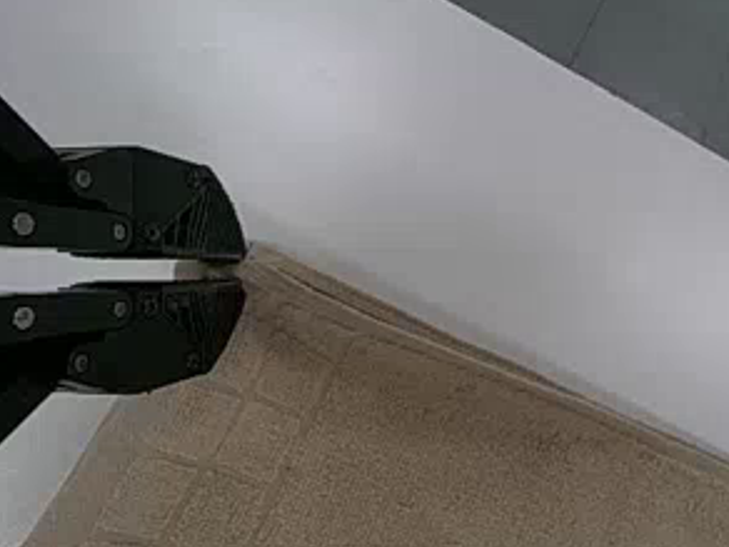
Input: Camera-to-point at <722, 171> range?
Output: 0.310 m.
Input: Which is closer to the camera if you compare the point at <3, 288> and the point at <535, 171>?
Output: The point at <3, 288>.
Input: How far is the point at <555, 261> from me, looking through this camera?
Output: 0.278 m.
